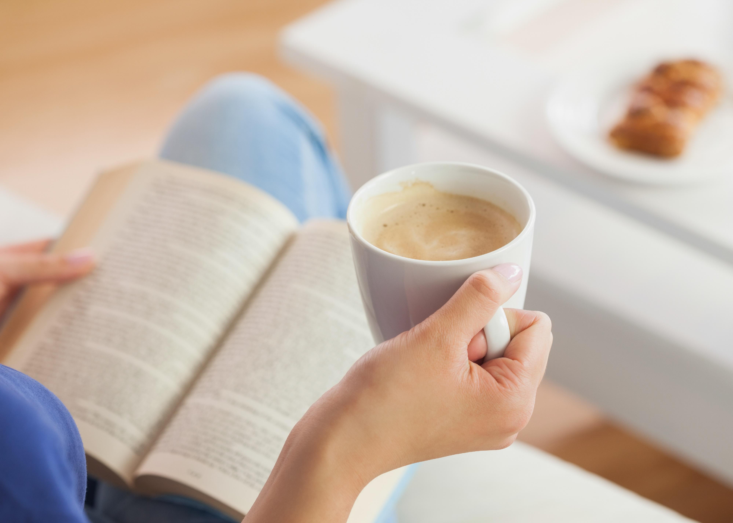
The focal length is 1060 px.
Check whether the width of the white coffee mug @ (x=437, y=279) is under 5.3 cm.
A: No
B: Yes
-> A
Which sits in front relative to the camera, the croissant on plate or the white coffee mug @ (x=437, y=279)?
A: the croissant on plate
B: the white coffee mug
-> B
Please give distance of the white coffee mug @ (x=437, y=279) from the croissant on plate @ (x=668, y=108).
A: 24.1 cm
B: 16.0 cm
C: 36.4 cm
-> C
